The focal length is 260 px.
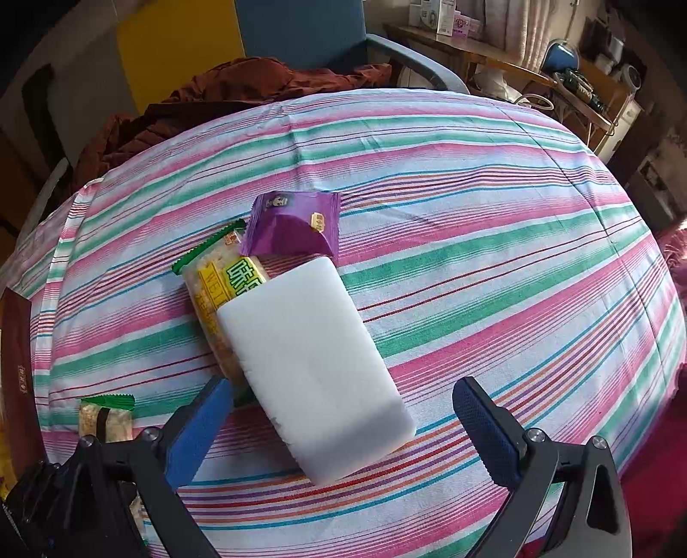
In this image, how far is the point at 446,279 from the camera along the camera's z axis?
0.538 feet

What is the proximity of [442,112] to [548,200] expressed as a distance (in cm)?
17.4

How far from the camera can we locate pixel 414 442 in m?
0.124

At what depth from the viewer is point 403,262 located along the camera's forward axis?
0.170 m

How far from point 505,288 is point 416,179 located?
115mm

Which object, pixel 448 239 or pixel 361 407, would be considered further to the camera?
pixel 448 239

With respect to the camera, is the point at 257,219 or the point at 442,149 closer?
the point at 257,219

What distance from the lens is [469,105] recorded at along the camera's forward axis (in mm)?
276

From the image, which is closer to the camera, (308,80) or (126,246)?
(126,246)

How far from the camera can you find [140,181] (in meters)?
0.221

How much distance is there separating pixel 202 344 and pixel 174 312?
0.035 meters

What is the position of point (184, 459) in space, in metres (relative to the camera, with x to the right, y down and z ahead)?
(-0.051, 0.051, 0.063)

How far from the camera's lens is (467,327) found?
15.0 cm

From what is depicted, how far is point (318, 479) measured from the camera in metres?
0.103

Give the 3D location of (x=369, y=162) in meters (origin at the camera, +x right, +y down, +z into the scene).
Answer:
(0.025, -0.123, 0.211)

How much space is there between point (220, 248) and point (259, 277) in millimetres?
40

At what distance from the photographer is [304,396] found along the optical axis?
10.7 cm

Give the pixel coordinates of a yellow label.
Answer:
(223, 296)
